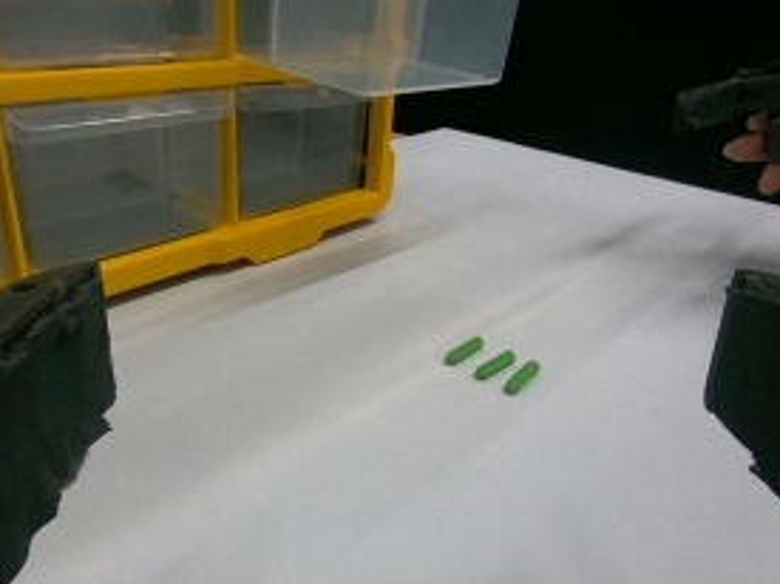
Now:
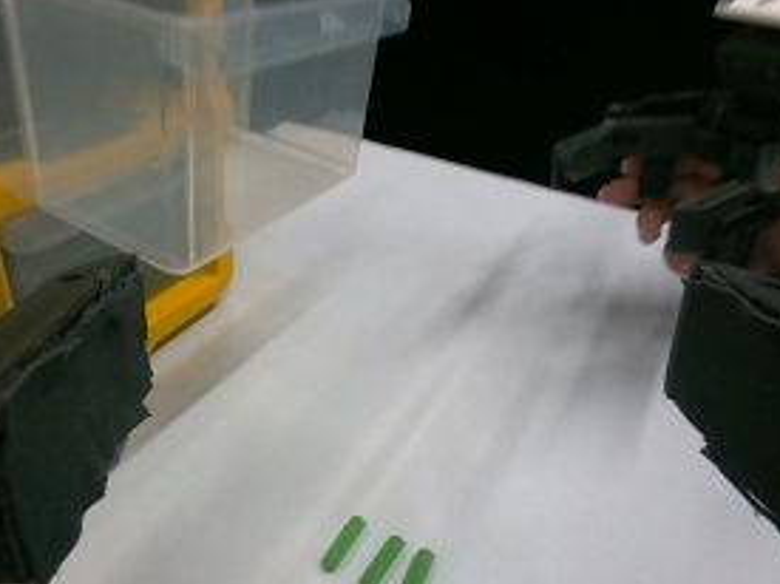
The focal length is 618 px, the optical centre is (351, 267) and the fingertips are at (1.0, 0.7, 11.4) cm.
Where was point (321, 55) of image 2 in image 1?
out of view
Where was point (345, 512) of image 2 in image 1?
[467, 337]
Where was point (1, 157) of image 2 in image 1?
[250, 40]
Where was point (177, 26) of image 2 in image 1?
out of view
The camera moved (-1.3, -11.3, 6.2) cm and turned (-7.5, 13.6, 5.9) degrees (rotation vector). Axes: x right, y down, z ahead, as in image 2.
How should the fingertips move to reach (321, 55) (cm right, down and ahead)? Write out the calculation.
In image 1: out of view, so can't triangulate
Estimated depth ≈ 21.4 cm
Right of the camera = (x − centre x) × depth / focal length = (321 − 351) × 21.4 / 618 = -1.0 cm
Down from the camera = (y − centre y) × depth / focal length = (55 − 267) × 21.4 / 618 = -7.3 cm
Offset = (right, down, depth) − fingertips = (-1.0, -7.3, 21.4) − (1.0, 0.7, 11.4) = (-2.0, -8.0, 10.0) cm
Between the fingers? no
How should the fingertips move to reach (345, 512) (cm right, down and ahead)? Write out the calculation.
In image 1: (467, 337)
Lens distortion: small
Corrected for the turn = (467, 337) rotated by (7.5, -13.6, -5.9) degrees = (321, 251)
Disparity in y = 251 − 512 = -261 px
Pixels from centre = 251 − 267 = -16 px
Depth = (focal length × move down − pixels from centre × move ahead) / disparity = (618 × (-11.3) − (-16) × 6.2) / (-261) = (-6983.4 − (-99.2)) / (-261) = -6884.2 / (-261) = 26.4 cm
Right of the camera = (x − centre x) × depth / focal length = (345 − 351) × 26.4 / 618 = -0.3 cm
Down from the camera = (y − centre y) × depth / focal length = (512 − 267) × 26.4 / 618 = 10.5 cm
Offset = (right, down, depth) − fingertips = (-0.3, 10.5, 26.4) − (1.0, 0.7, 11.4) = (-1.3, 9.8, 15.0) cm
Between the fingers? no
